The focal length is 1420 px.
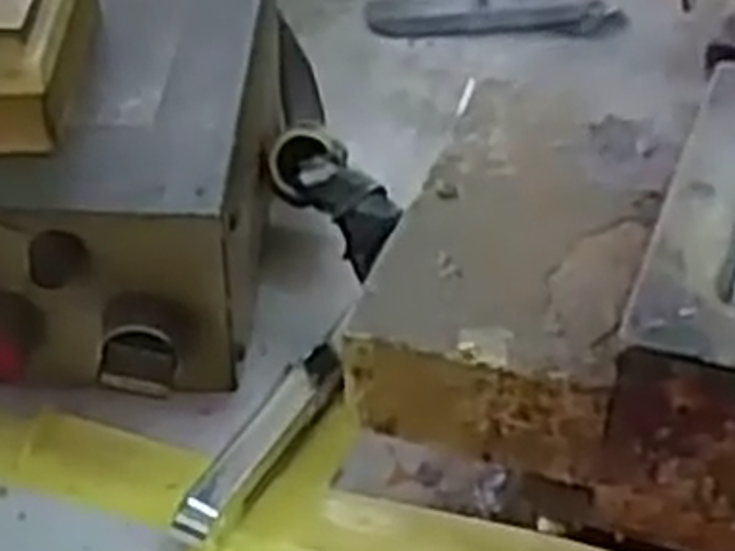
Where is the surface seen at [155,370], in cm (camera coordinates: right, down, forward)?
(-6.5, 2.9, 43.0)

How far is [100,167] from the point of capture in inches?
16.34

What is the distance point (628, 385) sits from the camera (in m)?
0.365

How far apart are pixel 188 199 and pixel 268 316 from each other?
0.111m

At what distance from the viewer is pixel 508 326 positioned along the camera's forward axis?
38.2 centimetres

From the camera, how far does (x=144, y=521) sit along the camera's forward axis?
437 millimetres

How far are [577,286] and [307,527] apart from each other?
112 millimetres

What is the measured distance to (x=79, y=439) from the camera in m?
0.458

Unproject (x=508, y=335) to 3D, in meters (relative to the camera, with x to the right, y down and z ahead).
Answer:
(0.036, 0.016, 0.379)

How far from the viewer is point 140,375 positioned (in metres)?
0.428

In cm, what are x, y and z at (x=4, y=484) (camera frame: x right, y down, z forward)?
(-11.6, 6.7, 44.1)

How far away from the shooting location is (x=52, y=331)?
17.40 inches

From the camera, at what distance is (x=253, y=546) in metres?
0.428

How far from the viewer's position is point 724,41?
2.062ft
